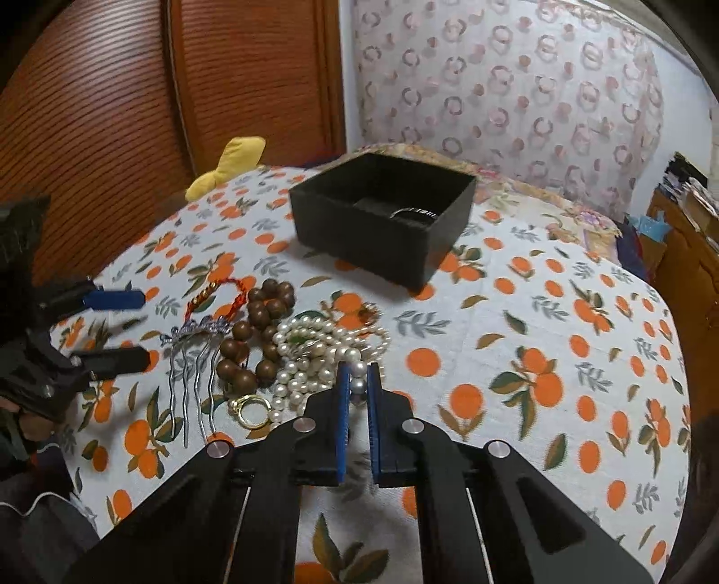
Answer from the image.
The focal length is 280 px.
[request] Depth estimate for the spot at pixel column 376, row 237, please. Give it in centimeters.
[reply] about 19.3 centimeters
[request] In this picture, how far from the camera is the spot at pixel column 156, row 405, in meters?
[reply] about 0.144 meters
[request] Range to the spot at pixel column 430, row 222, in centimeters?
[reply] about 25.2 centimeters
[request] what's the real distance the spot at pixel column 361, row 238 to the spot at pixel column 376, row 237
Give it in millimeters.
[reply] about 14 millimeters
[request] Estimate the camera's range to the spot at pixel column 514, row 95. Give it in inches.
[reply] about 47.8 inches
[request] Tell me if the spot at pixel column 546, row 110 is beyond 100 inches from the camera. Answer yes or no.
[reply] no
